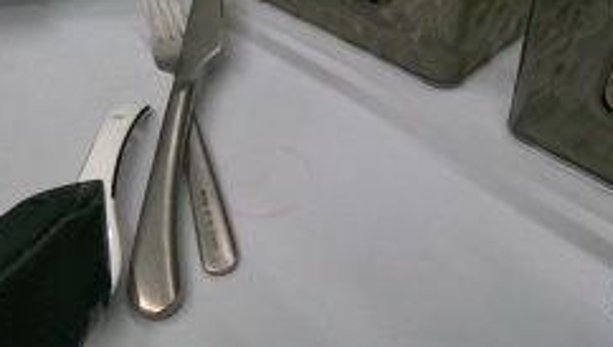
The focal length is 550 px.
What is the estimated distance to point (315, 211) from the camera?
0.208 m

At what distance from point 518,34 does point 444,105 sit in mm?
62

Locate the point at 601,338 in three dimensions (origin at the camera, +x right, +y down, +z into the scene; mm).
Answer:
(87, 48, 162)

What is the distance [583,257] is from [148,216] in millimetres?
153

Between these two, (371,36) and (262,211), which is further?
(371,36)

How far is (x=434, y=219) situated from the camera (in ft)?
0.656

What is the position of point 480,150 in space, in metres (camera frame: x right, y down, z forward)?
(0.069, -0.009, 0.221)

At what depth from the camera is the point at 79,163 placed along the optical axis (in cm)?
24.2

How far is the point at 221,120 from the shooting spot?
252mm

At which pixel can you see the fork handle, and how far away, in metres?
[206,208], 0.211 metres

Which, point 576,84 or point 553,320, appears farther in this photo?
point 576,84

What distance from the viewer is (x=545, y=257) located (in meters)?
0.184

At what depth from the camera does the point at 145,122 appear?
256 mm

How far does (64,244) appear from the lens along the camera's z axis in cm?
7.5

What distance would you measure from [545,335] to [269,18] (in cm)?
21.8

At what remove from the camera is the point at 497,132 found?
0.743 ft

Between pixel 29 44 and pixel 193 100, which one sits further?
pixel 29 44

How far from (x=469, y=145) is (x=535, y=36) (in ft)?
0.163
